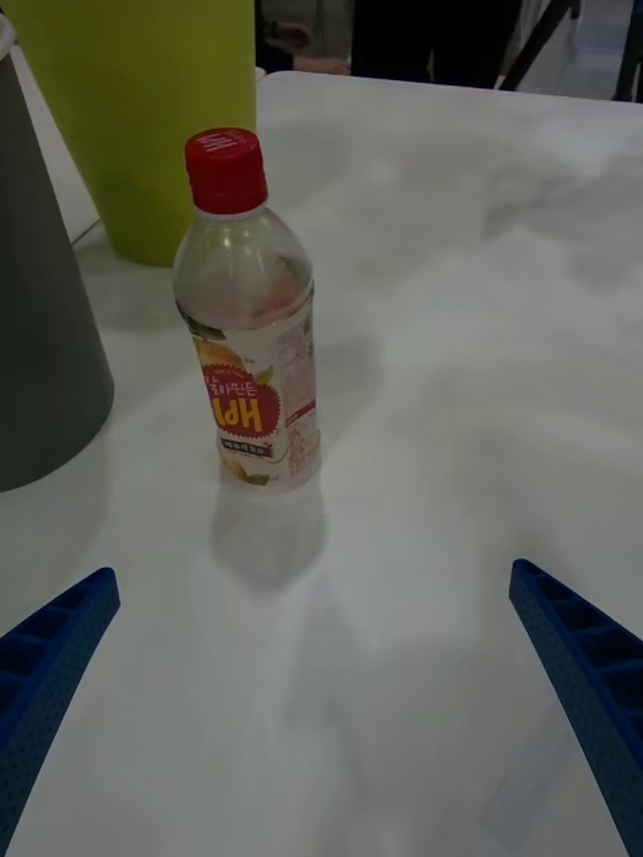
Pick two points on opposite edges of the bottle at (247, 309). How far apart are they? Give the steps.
True size ≈ 6.2 cm
Edge pixels: (180, 312), (312, 307)
Size in pixels = √((312 - 180)² + (312 - 307)²) = 132 px
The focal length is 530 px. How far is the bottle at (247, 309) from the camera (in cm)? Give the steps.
Depth = focal length · true size / size in pixels = 530 · 6.2 / 132 = 24.9 cm
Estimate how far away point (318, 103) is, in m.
0.77
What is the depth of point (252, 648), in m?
0.29
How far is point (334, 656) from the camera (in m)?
0.28
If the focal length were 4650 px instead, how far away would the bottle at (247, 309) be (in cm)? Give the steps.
Depth = focal length · true size / size in pixels = 4650 · 6.2 / 132 = 218.4 cm
